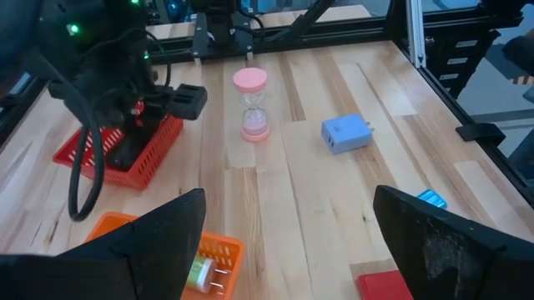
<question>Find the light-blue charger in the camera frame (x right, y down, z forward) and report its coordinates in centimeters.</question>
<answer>(10.7, -2.5, 37.3)</answer>
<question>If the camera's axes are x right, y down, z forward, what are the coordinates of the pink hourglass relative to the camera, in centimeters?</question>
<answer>(-2.4, -6.7, 36.8)</answer>
